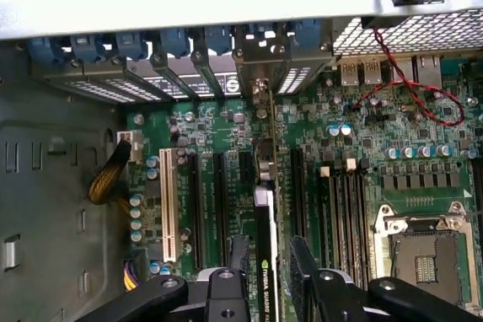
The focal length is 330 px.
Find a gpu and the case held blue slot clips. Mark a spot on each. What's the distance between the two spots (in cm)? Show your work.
Gpu: at (265, 254), depth: about 19.9 cm
Case held blue slot clips: at (175, 42), depth: about 15.1 cm
Offset in the image plane: about 12.4 cm
Depth offset = 19.9 - 15.1 = 4.8 cm
Distance = sqrt(offset in the image plane^2 + depth offset^2) = sqrt(12.4^2 + 4.8^2) = 13.3 cm
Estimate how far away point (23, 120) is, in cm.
16.0
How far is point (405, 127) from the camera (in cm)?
26.7
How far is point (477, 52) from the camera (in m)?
0.243
